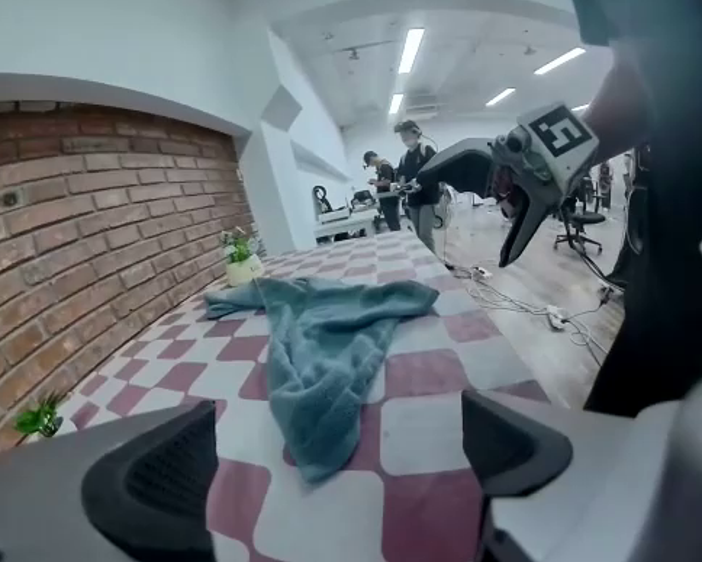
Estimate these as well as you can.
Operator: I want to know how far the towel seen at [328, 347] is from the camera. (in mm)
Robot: I'd say 276 mm.
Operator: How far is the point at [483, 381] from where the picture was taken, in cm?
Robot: Roughly 18.9 cm from the viewpoint.
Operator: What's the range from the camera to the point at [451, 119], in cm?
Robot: I'd estimate 457.9 cm.
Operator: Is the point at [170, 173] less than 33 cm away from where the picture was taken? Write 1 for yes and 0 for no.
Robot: 0
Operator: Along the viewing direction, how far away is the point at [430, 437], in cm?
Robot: The camera is 15.1 cm from the point at [430, 437].
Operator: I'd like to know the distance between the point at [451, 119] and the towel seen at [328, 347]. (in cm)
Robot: Approximately 651.3 cm.
